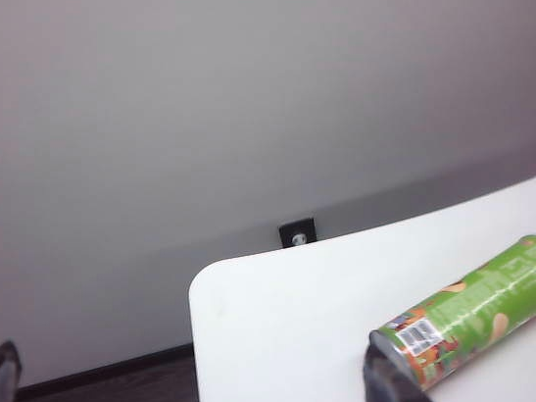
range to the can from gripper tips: 39 cm
